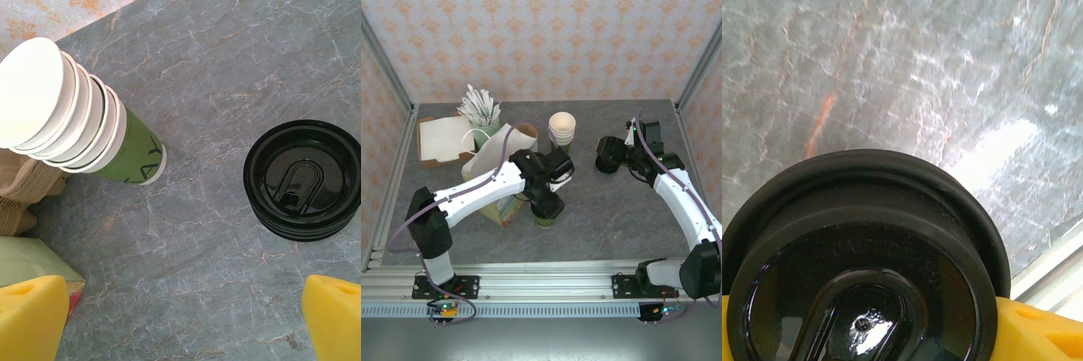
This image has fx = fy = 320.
How distant is the coffee cup at column 861, row 267 from the gripper fingertips, in m? Number only. 0.02
